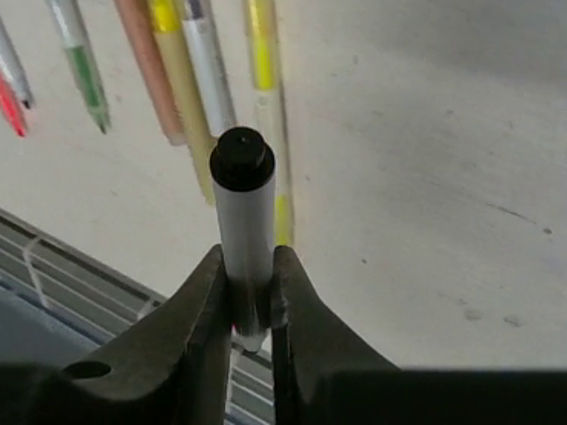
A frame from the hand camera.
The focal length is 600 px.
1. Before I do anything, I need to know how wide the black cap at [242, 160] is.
1.0 centimetres
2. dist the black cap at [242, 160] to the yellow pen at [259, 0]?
12.2 centimetres
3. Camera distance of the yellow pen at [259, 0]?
19.8 centimetres
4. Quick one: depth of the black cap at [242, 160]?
9.0 centimetres
